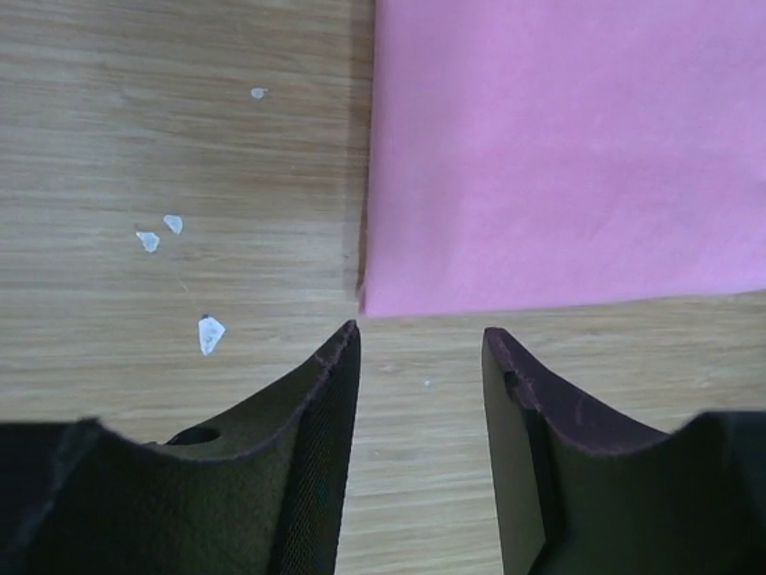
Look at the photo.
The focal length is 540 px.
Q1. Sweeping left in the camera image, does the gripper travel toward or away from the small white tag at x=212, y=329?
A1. Toward.

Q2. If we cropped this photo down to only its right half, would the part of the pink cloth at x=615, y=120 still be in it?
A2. Yes.

